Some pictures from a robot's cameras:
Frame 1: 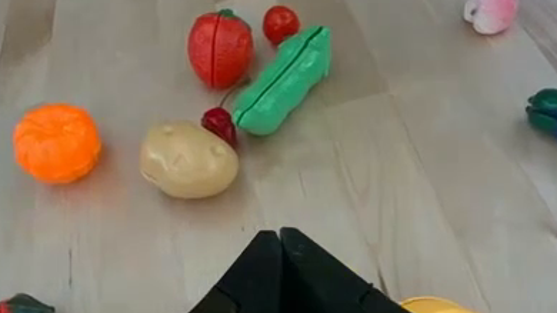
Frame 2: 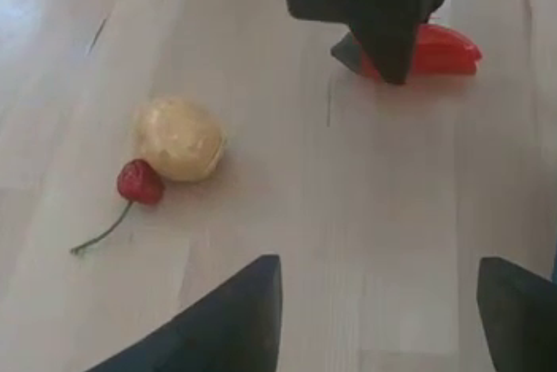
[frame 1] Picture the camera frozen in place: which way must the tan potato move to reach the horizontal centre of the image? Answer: Right.
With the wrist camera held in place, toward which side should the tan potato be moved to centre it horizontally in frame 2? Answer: Right.
